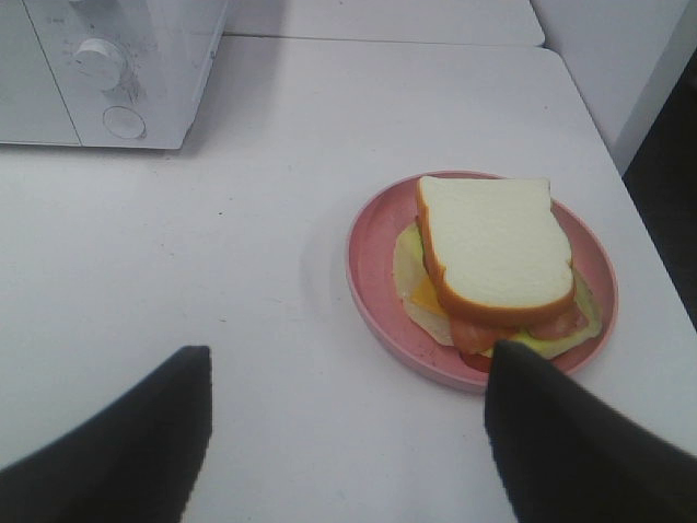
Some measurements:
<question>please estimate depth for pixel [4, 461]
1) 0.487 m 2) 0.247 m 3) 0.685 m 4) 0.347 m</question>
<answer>4</answer>
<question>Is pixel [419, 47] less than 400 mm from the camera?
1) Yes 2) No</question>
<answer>2</answer>
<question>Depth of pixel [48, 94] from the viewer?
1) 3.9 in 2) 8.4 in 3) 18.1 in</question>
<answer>3</answer>
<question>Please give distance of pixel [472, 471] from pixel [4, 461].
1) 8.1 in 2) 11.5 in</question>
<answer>2</answer>
